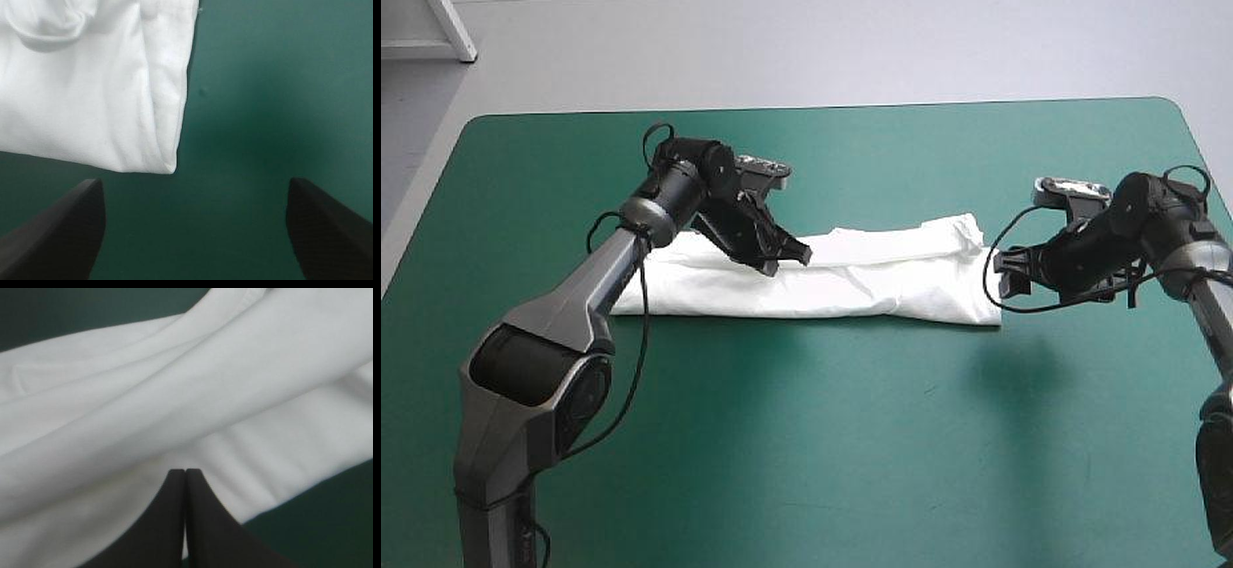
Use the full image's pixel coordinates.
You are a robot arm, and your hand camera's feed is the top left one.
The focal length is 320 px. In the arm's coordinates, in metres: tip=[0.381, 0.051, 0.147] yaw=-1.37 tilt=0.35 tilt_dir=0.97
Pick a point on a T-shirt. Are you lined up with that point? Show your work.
T-shirt: at (81, 88)
Where the gripper would land: (220, 158)
Error right in the image ≈ -0.085 m
Error up in the image ≈ 0.040 m
Image right, in the arm's axes = (cos(yaw), sin(yaw)) = (cos(-1.37), sin(-1.37)) = (0.199, -0.980)
Image up, in the arm's axes = (-sin(yaw), cos(yaw)) = (0.980, 0.199)
Move = error right × image right + error up × image up = -0.085 × (0.199, -0.980) + 0.040 × (0.980, 0.199) = (0.022, 0.091) m
Goal = tip + move = (0.381, 0.051) + (0.022, 0.091) = (0.403, 0.142) m
Length of the move = √(0.022² + 0.091²) = 0.094 m
Lined up (within 0.02 m)? 0.094 ≥ 0.02, so no
